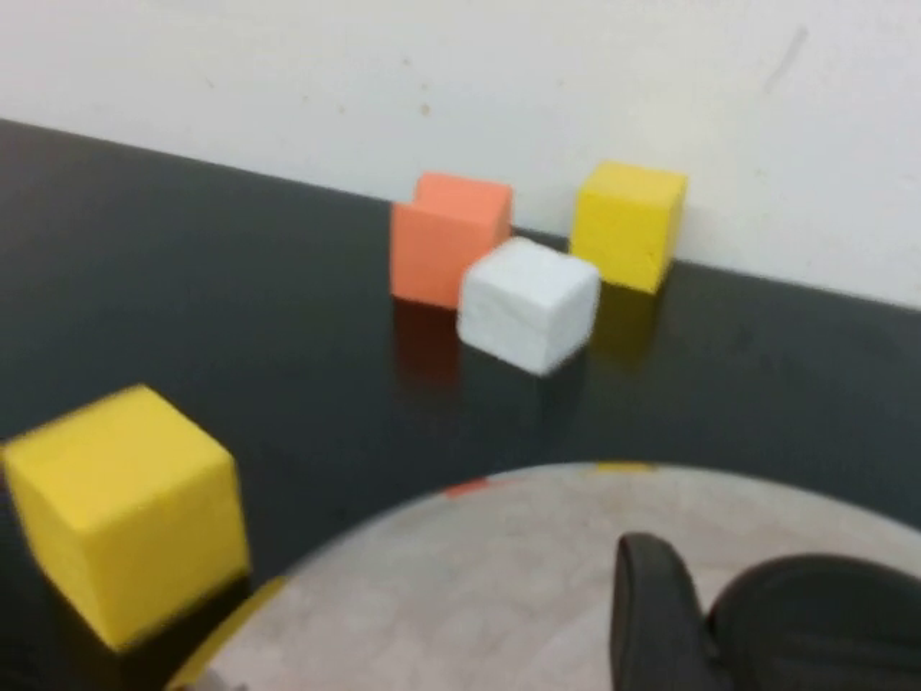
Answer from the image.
(1) Before I pick it up, is the orange cube at (448, 238) wider than 7.2 cm? Write 1 for yes and 0 for no.
Solution: 0
(2) Planning a pinch grasp on the white cube at (528, 304): how wide is it?
Solution: 4.9 cm
(3) Which one is closer up, the yellow cube at (124, 503) or the white cube at (528, 304)?
Solution: The yellow cube
(4) What distance is there between the white cube at (528, 304) and the yellow cube at (124, 503)?
Solution: 14.6 cm
